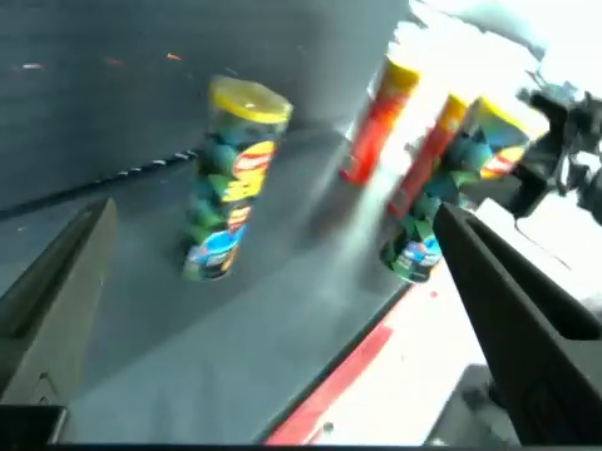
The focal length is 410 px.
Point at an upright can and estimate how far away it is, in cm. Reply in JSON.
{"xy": [223, 188], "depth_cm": 37.3}
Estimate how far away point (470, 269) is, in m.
0.105
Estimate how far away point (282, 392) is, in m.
0.371
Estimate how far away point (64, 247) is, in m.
0.101
